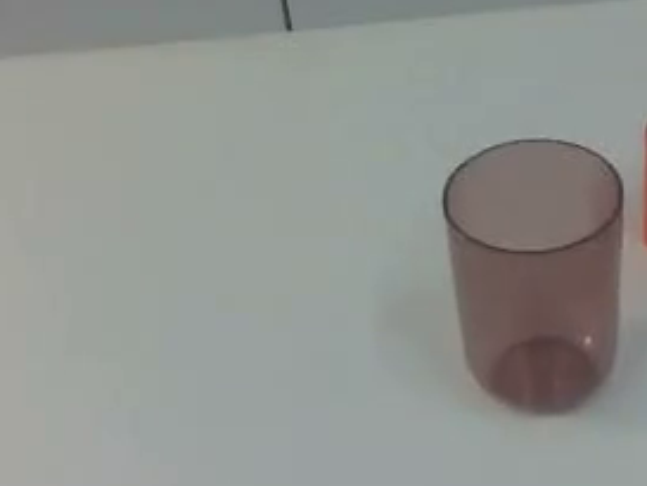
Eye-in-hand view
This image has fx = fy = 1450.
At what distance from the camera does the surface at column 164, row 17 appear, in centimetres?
approximately 85.0 centimetres
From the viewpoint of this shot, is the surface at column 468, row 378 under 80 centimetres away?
yes
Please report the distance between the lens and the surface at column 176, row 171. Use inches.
approximately 29.9 inches
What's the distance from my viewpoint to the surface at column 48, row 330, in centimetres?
approximately 67.6 centimetres
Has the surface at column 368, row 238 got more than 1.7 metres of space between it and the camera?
no
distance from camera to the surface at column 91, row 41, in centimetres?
approximately 86.2 centimetres
